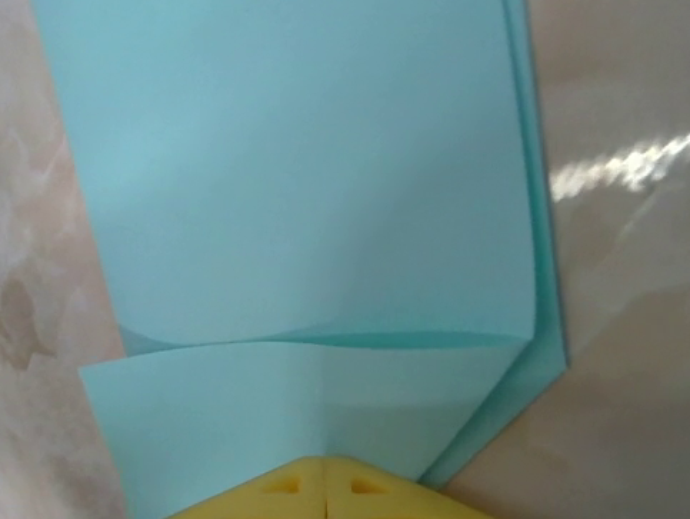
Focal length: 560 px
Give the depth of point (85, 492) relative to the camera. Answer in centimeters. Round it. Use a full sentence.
The camera is separated from point (85, 492) by 16 cm.

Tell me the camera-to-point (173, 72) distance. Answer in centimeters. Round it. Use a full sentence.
Point (173, 72) is at a depth of 10 cm.

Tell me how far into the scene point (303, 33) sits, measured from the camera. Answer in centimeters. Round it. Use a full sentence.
The z-distance from the camera to point (303, 33) is 8 cm.

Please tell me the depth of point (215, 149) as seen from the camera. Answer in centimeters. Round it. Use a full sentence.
The camera is separated from point (215, 149) by 10 cm.

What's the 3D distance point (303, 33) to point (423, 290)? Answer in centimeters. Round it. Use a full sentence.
As the crow flies, point (303, 33) to point (423, 290) is 4 cm.

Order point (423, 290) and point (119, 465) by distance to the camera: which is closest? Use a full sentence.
Between point (423, 290) and point (119, 465), the one closer to the camera is point (423, 290).

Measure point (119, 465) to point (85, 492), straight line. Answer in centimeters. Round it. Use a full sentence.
distance from point (119, 465) to point (85, 492) is roughly 3 cm

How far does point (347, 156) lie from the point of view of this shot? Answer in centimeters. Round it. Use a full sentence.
The estimated depth of point (347, 156) from the camera is 8 cm.

